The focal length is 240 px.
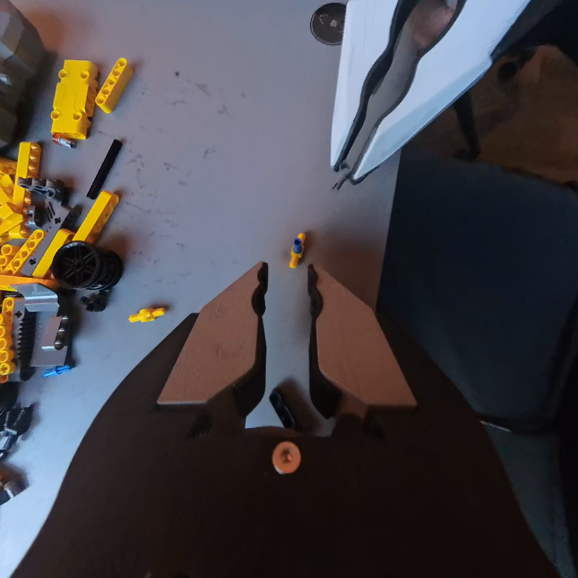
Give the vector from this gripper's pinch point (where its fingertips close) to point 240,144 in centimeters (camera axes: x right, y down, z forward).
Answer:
(-3.5, -8.9, 2.2)

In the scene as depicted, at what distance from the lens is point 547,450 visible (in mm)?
220

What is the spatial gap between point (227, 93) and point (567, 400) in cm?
38.0

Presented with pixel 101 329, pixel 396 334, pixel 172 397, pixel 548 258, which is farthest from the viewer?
pixel 548 258

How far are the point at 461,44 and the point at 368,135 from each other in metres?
0.08

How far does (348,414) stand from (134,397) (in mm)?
57

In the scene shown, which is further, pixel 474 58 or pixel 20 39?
pixel 20 39

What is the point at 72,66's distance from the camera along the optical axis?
0.18 metres

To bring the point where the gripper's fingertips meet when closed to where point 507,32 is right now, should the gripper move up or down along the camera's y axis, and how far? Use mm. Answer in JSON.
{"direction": "up", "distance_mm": 79}

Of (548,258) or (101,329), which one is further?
(548,258)

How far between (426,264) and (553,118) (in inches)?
43.34

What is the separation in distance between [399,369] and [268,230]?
124 millimetres

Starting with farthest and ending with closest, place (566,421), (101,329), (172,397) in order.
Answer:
(566,421) → (101,329) → (172,397)

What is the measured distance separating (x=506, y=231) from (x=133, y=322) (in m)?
0.35

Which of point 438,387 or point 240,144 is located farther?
point 240,144

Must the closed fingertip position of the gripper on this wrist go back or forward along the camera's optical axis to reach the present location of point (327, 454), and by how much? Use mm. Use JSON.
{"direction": "back", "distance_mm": 102}

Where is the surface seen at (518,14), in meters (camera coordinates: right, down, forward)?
(0.083, -0.098, 0.087)

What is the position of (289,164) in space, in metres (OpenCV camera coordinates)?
(0.000, -0.088, 0.171)

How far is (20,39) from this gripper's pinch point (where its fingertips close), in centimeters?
24.1

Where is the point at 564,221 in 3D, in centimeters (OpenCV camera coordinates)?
(27.2, -6.7, 24.0)

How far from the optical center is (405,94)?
0.11m

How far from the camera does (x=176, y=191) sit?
0.568ft

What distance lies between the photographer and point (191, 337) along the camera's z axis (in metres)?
0.08

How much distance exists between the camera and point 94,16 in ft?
0.62

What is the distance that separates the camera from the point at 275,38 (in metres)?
0.18

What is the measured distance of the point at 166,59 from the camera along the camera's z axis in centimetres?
18.4

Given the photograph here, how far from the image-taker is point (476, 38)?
93 millimetres
